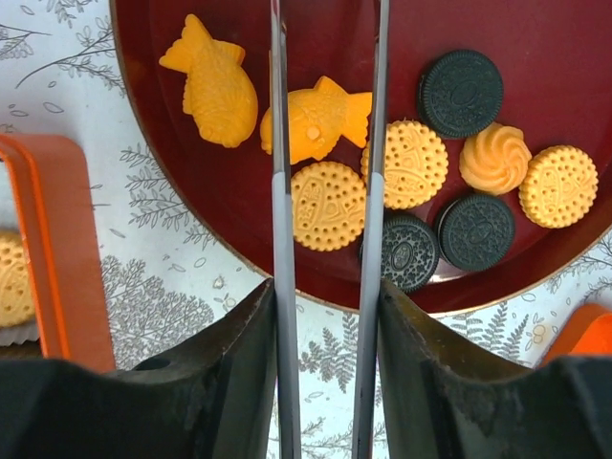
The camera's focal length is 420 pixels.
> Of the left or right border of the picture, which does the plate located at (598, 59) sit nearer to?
right
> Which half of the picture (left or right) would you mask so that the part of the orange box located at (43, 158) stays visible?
right
